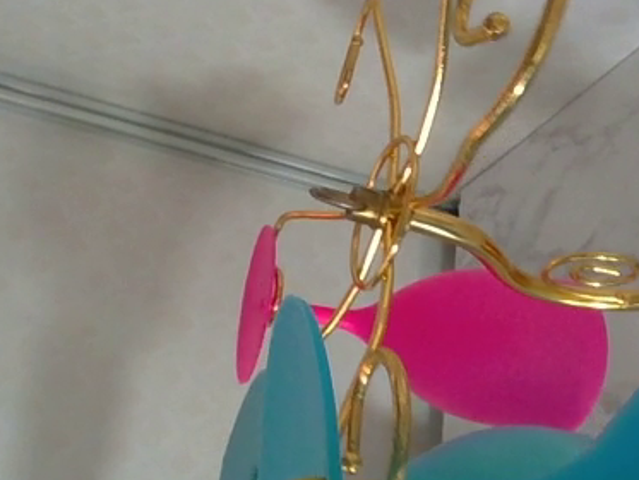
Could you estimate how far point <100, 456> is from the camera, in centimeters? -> About 77.7 cm
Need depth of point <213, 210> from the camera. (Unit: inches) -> About 36.4 in
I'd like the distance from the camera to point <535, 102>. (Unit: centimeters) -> About 75.5 cm
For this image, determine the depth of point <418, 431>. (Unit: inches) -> About 36.2 in
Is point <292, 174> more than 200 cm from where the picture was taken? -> No
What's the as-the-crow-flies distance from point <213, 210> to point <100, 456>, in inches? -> About 13.6 in
